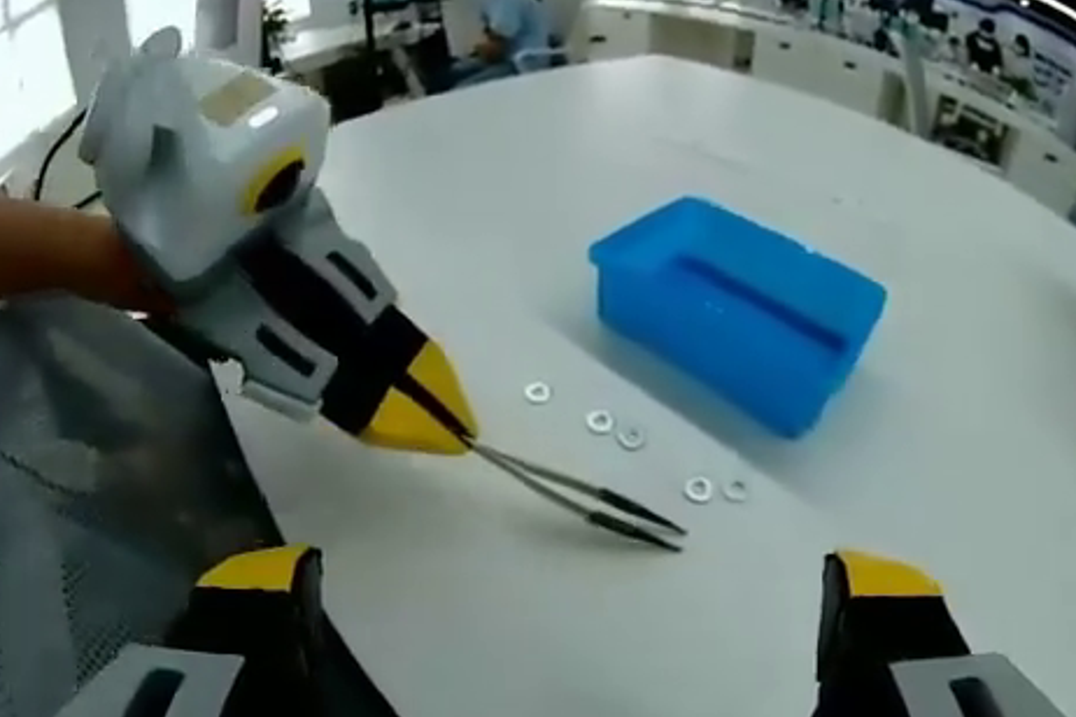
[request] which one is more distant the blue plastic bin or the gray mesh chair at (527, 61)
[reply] The gray mesh chair
